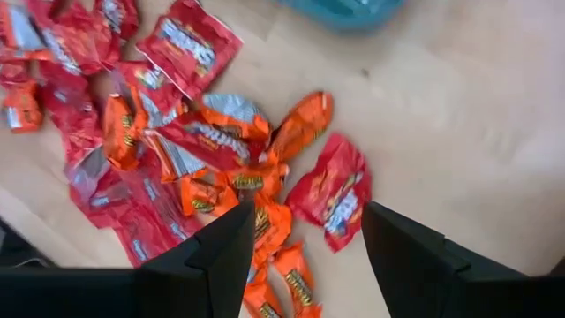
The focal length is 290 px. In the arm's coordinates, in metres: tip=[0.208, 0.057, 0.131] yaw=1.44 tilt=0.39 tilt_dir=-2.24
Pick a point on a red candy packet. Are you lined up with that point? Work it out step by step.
Red candy packet: pixel (328, 197)
Going straight down, the gripper lands at: (352, 159)
Gap right in the picture ≈ -0.016 m
Gap up in the picture ≈ -0.031 m
Picture right, in the arm's axes = (cos(yaw), sin(yaw)) = (cos(1.44), sin(1.44)) = (0.130, 0.991)
Picture up, in the arm's axes = (-sin(yaw), cos(yaw)) = (-0.991, 0.130)
Move = gap right · picture right + gap up · picture up = -0.016 · (0.130, 0.991) + (-0.031) · (-0.991, 0.130) = (0.029, -0.020) m
Goal = tip + move = (0.208, 0.057) + (0.029, -0.020) = (0.237, 0.037) m
Distance to move = √(0.029² + (-0.020)²) = 0.035 m
Lined up (within 0.02 m)? 0.035 ≥ 0.02, so no
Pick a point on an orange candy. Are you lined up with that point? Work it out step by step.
Orange candy: pixel (22, 109)
Going straight down, the gripper lands at: (352, 159)
Gap right in the picture ≈ -0.379 m
Gap up in the picture ≈ 0.040 m
Picture right, in the arm's axes = (cos(yaw), sin(yaw)) = (cos(1.44), sin(1.44)) = (0.130, 0.991)
Picture up, in the arm's axes = (-sin(yaw), cos(yaw)) = (-0.991, 0.130)
Move = gap right · picture right + gap up · picture up = -0.379 · (0.130, 0.991) + 0.040 · (-0.991, 0.130) = (-0.089, -0.370) m
Goal = tip + move = (0.208, 0.057) + (-0.089, -0.370) = (0.119, -0.313) m
Distance to move = √((-0.089)² + (-0.370)²) = 0.381 m
Lined up (within 0.02 m)? 0.381 ≥ 0.02, so no
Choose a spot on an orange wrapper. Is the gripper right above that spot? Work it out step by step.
Orange wrapper: pixel (291, 265)
Going straight down, the gripper lands at: (352, 159)
Gap right in the picture ≈ -0.046 m
Gap up in the picture ≈ -0.095 m
Picture right, in the arm's axes = (cos(yaw), sin(yaw)) = (cos(1.44), sin(1.44)) = (0.130, 0.991)
Picture up, in the arm's axes = (-sin(yaw), cos(yaw)) = (-0.991, 0.130)
Move = gap right · picture right + gap up · picture up = -0.046 · (0.130, 0.991) + (-0.095) · (-0.991, 0.130) = (0.088, -0.058) m
Goal = tip + move = (0.208, 0.057) + (0.088, -0.058) = (0.296, -0.001) m
Distance to move = √(0.088² + (-0.058)²) = 0.105 m
Lined up (within 0.02 m)? 0.105 ≥ 0.02, so no
